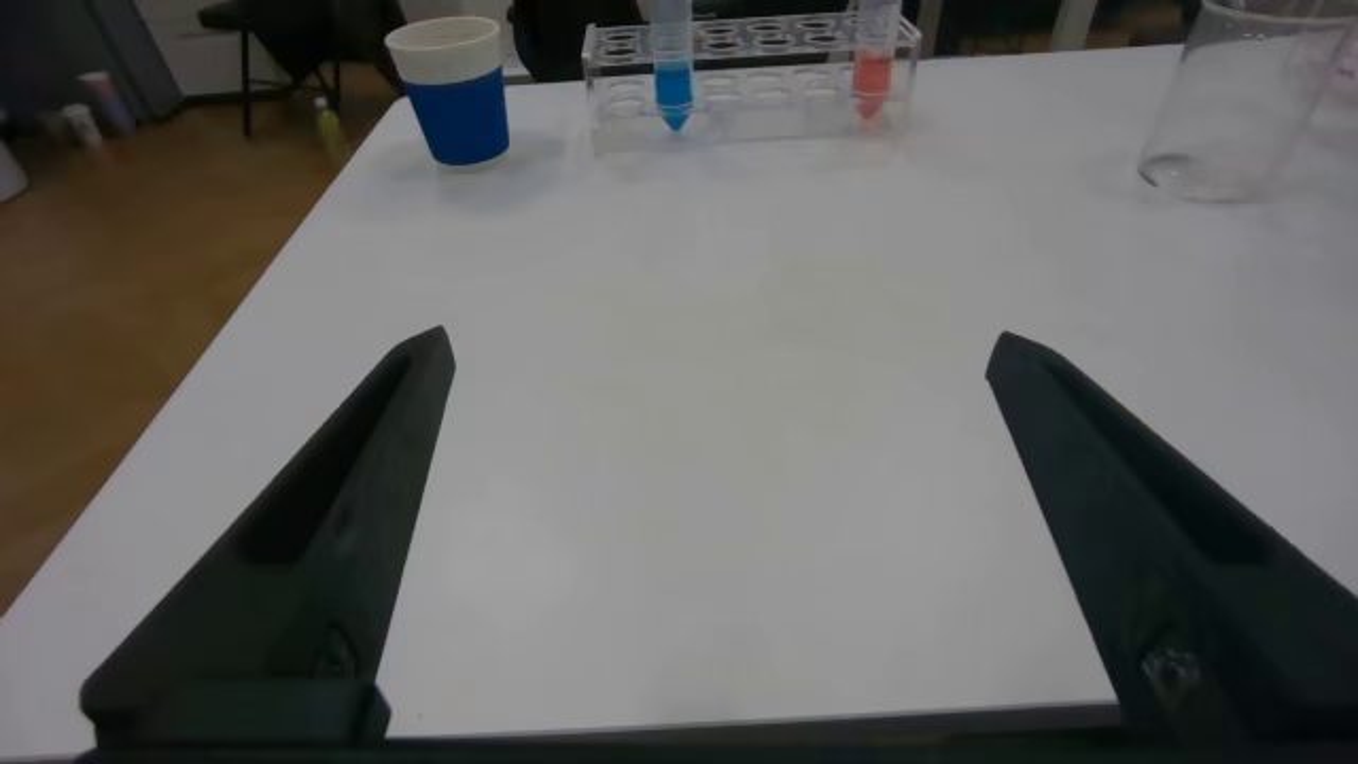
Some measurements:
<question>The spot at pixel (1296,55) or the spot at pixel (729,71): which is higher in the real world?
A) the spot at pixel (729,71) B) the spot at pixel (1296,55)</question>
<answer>B</answer>
